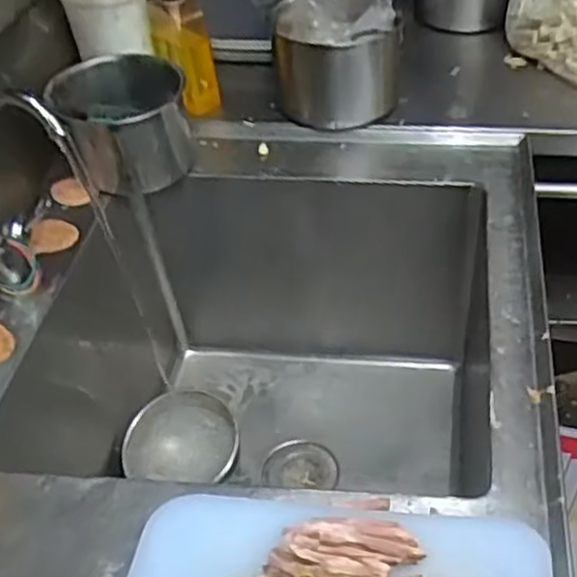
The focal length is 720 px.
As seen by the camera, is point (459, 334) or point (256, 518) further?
point (459, 334)

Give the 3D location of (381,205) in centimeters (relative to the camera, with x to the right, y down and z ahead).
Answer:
(13.9, -11.3, 107.3)

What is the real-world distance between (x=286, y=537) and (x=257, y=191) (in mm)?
610

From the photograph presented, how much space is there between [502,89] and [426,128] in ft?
0.684

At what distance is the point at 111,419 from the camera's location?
3.578 ft

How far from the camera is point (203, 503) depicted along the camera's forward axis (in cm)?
62.0

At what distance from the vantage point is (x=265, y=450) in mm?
1129

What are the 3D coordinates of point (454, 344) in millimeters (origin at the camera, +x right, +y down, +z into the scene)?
(294, 103, 1236)

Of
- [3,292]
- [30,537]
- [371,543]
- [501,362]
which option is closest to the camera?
[371,543]

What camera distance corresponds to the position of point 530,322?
0.791 m

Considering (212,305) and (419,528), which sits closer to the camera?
(419,528)

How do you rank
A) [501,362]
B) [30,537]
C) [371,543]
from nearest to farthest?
[371,543]
[30,537]
[501,362]

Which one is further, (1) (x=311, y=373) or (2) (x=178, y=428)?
(1) (x=311, y=373)

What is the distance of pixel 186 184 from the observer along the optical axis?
1.079 m

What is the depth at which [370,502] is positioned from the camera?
629 millimetres

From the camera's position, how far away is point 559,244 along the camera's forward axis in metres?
1.714

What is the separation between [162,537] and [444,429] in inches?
24.74

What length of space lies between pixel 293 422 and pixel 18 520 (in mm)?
563

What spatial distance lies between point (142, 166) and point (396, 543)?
0.667 m

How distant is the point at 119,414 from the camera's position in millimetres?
1095

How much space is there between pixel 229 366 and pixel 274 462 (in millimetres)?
224

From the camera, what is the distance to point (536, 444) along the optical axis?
0.658 metres

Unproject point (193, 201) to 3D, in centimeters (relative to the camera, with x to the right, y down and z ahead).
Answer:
(-13.1, -11.5, 110.1)
